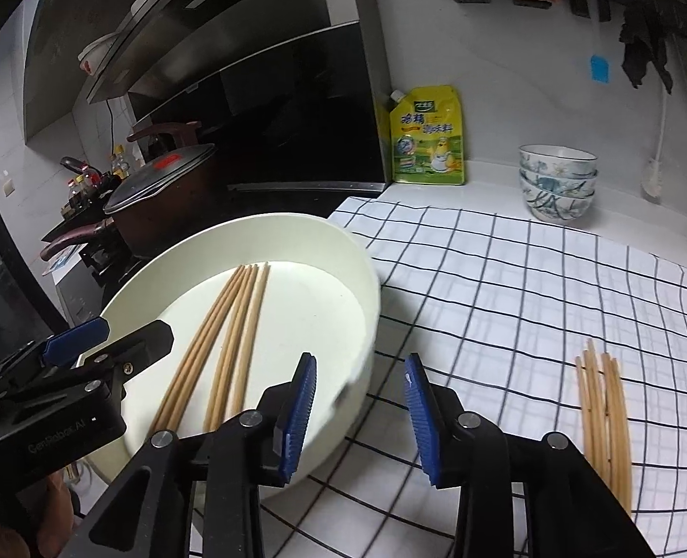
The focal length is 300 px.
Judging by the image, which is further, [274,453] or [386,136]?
[386,136]

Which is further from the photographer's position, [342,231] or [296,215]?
[296,215]

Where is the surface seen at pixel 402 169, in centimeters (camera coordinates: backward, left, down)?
(-49.8, -10.2, -19.6)

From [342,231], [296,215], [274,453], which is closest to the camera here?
[274,453]

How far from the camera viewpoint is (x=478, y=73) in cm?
35.5

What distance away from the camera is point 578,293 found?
24.0 cm

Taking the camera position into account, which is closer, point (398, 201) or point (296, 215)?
point (296, 215)

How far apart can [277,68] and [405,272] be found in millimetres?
433

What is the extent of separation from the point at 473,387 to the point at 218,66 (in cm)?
70.2

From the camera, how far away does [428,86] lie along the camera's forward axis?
41.2 cm

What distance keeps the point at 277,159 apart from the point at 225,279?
1.130ft

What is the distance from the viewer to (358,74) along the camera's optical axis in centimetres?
38.2

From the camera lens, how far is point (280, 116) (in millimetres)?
499

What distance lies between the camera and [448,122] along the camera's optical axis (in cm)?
42.4

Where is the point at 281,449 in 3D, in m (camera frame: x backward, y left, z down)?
(-0.067, 0.017, 0.044)

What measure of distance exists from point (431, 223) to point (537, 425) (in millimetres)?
274

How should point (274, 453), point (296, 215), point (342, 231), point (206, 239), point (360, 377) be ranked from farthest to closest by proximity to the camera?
point (206, 239), point (296, 215), point (342, 231), point (360, 377), point (274, 453)

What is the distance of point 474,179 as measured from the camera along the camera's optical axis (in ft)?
1.531

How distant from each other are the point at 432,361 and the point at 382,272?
0.125 m

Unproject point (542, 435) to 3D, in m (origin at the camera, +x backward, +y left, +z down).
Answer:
(-0.156, -0.141, 0.110)

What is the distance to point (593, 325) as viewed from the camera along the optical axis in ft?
0.684

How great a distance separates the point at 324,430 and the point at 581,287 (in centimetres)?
29.7

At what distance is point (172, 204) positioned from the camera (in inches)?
12.60
